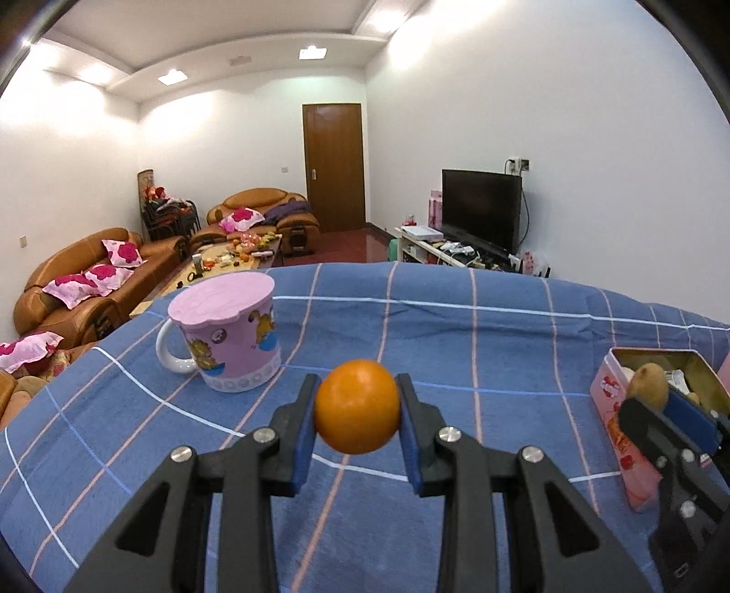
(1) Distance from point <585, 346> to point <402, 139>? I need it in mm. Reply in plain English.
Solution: Taking depth into account, point <402, 139> and point <585, 346> are 3163 millimetres apart.
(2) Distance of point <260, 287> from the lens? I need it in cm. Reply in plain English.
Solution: In camera coordinates, point <260, 287> has a depth of 23.4 centimetres.
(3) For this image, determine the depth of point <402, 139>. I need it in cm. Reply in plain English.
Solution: The distance between the lens and point <402, 139> is 267.7 centimetres.
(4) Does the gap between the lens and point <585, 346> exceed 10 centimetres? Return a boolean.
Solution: true
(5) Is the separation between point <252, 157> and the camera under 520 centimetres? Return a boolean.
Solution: true
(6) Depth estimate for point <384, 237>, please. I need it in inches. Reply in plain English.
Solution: Looking through the camera, point <384, 237> is about 146.5 inches away.
